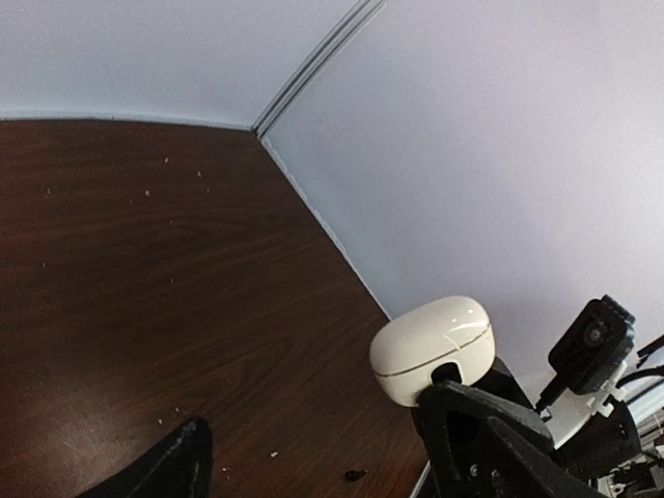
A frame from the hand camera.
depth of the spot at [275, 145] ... 77 cm
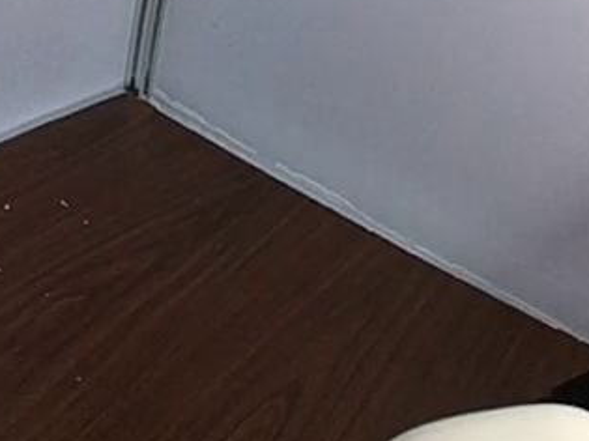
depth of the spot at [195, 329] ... 52 cm
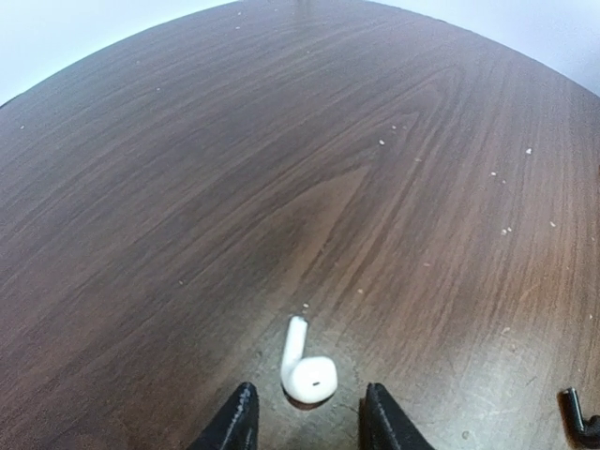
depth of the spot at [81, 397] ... 9 cm
